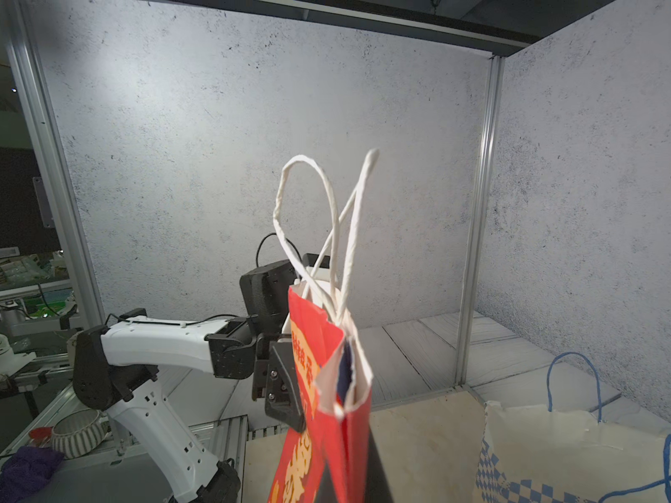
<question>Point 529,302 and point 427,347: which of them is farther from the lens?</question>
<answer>point 427,347</answer>
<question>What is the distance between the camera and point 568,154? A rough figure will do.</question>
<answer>580 mm</answer>
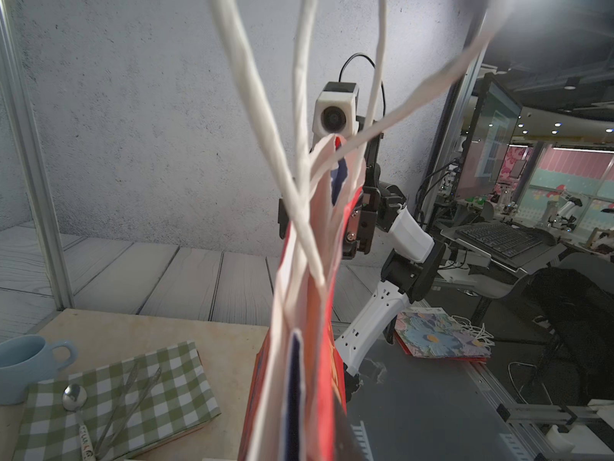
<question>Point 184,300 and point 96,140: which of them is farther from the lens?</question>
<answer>point 184,300</answer>
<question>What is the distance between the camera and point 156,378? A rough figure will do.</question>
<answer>547 mm</answer>
